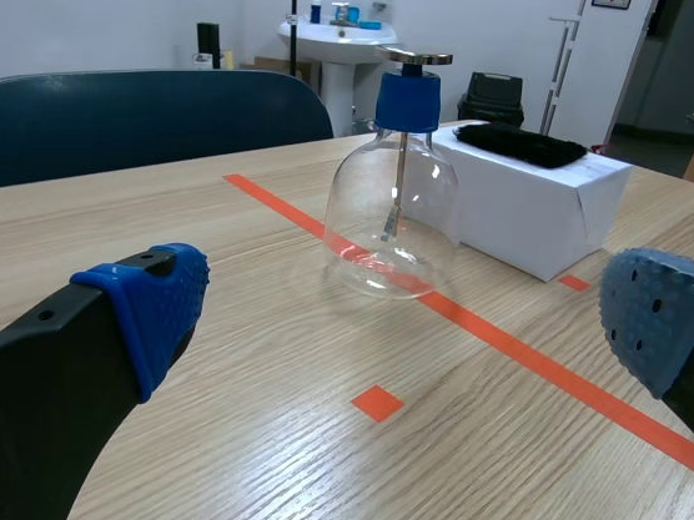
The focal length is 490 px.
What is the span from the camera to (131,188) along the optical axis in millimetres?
465

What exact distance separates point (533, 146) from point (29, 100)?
493mm

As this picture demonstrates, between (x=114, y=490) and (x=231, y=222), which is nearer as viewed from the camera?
(x=114, y=490)

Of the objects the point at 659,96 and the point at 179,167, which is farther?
the point at 659,96

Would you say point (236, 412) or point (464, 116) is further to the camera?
point (464, 116)

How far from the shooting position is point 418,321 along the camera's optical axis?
31.6 centimetres

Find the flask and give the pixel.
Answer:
(391, 216)

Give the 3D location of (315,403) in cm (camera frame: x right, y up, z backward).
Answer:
(-1.6, -7.2, -24.4)

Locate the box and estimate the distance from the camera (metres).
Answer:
(533, 202), 0.363 metres

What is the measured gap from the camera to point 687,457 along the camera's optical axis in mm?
232

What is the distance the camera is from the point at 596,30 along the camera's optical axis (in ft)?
9.334

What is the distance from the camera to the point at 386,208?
0.292 metres

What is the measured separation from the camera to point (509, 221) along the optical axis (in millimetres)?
381

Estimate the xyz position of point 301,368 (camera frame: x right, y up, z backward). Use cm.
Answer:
(-2.5, -5.9, -26.6)

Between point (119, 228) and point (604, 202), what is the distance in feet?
1.269

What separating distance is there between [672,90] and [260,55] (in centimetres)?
325.9

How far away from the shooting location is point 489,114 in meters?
2.463

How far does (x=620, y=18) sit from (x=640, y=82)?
1.243m

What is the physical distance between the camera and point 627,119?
3.930 m
